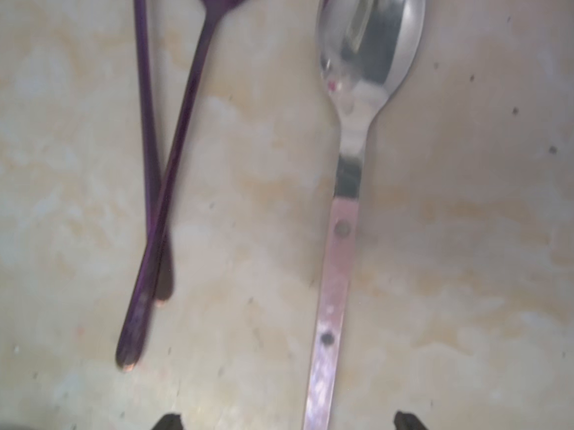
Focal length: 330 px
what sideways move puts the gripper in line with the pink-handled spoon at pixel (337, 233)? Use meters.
0.013 m to the right.
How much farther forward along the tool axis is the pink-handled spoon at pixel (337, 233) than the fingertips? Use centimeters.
6.7 cm.
